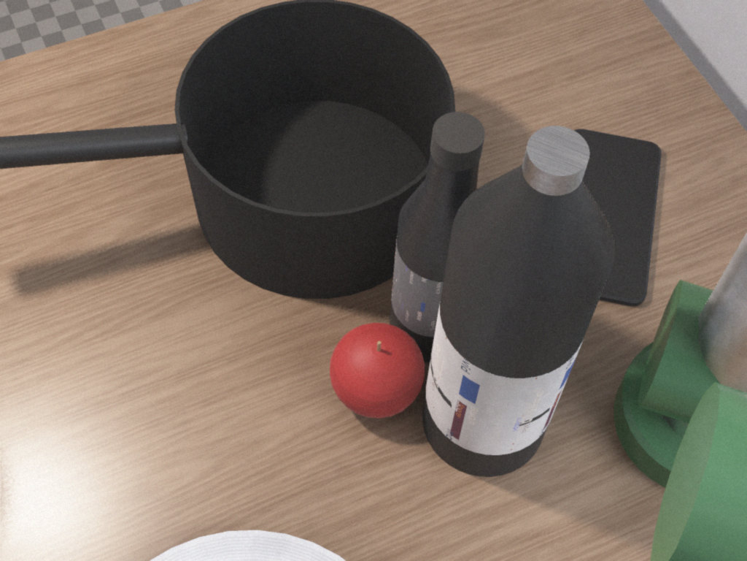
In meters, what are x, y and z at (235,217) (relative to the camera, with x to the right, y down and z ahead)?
(-0.095, -0.044, 0.773)

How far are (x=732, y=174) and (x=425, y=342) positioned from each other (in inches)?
12.41

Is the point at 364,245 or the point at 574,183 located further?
the point at 364,245

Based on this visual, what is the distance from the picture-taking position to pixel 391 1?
100.6 centimetres

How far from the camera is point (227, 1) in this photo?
3.281ft

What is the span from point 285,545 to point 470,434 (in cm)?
14.0

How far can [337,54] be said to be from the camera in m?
0.89

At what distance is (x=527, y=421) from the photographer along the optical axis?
70.1 cm

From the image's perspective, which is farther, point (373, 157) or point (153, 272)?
point (373, 157)

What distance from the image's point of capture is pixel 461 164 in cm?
63.8

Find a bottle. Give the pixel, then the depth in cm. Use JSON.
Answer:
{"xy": [433, 226], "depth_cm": 68.5}

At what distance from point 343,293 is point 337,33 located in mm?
205

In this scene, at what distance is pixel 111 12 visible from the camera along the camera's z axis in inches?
82.15

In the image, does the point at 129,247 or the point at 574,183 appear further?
the point at 129,247

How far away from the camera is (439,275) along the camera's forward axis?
2.339 feet

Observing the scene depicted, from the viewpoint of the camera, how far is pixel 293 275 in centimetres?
81.4

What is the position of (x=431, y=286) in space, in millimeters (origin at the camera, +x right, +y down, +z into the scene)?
(38, 4, 727)

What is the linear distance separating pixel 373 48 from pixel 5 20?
141.0 centimetres
